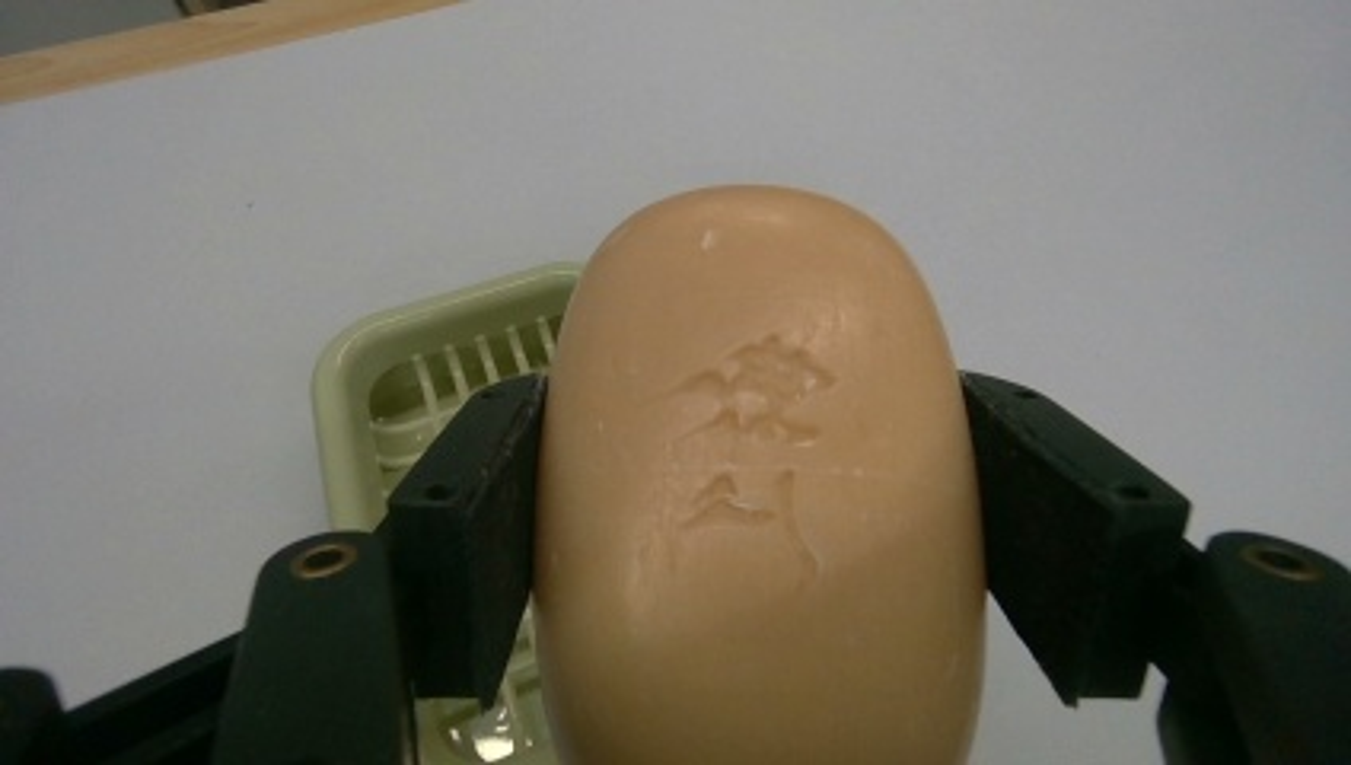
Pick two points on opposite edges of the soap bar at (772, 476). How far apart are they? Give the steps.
Real span ≈ 5.1 cm
Opposite edges: (540, 476), (973, 476)
Span in the image = 973 − 540 = 433 px
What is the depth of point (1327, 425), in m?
0.207
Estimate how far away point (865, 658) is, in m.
0.069
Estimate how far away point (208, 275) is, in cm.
22.4
